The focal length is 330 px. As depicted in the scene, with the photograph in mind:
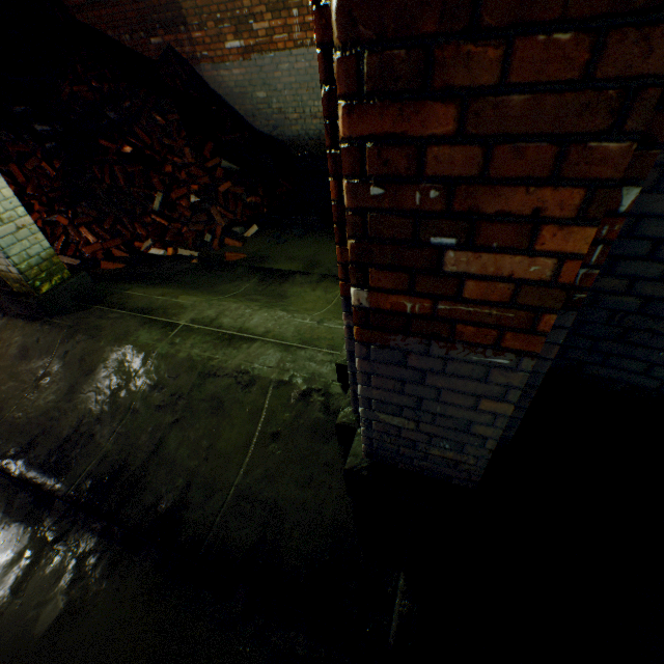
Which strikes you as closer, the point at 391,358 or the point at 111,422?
the point at 391,358

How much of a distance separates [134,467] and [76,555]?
0.63 metres

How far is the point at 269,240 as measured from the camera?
558 centimetres

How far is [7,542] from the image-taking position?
2459 mm

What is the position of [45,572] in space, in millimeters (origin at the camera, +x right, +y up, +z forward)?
(-1980, -1657, 2291)

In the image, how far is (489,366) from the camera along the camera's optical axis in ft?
4.06

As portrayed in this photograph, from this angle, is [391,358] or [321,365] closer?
[391,358]

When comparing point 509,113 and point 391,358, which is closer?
point 509,113

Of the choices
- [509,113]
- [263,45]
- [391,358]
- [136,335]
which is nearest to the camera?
[509,113]

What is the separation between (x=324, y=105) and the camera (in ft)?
3.61

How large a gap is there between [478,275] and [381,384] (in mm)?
695

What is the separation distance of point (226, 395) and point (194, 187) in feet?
15.4

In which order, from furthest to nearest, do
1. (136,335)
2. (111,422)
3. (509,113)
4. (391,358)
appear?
(136,335), (111,422), (391,358), (509,113)

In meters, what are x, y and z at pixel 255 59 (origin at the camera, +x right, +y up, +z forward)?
(-1.34, 4.77, 5.82)

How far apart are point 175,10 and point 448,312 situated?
25.3 ft

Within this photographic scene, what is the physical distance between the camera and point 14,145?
5645 millimetres

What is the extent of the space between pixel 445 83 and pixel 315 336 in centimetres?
245

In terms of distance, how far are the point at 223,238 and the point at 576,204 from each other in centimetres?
574

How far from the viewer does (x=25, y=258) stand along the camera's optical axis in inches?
136

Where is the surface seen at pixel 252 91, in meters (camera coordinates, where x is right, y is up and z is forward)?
(-1.48, 4.48, 6.20)

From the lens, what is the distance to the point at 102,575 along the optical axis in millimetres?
2244

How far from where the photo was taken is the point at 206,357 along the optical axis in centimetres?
301

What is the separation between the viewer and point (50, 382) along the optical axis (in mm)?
3320
